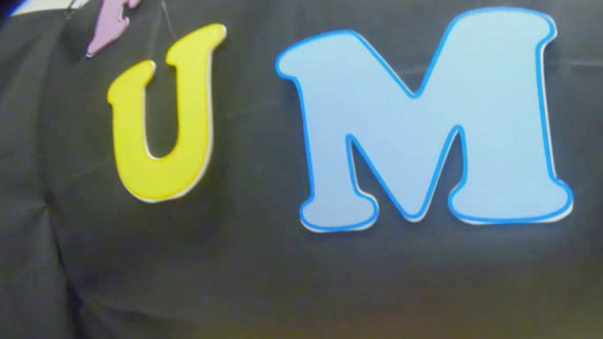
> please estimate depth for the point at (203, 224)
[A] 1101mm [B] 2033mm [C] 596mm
C
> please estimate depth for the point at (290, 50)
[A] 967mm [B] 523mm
B
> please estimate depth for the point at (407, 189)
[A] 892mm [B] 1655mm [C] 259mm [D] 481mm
D
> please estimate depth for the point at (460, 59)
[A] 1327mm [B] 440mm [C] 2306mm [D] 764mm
B
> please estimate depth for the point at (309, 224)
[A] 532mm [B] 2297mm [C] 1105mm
A
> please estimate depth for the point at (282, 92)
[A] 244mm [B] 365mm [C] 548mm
C
